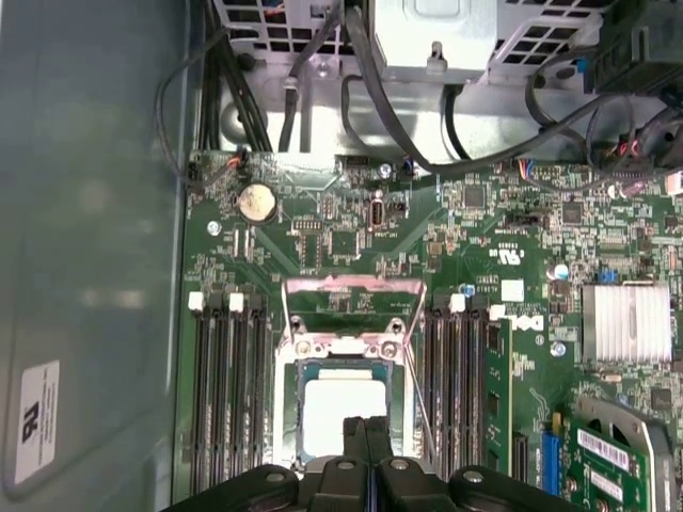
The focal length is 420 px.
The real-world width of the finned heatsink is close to 5 centimetres.
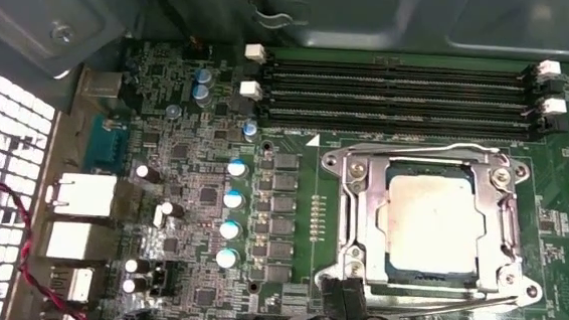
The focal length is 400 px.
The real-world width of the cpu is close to 5 centimetres.
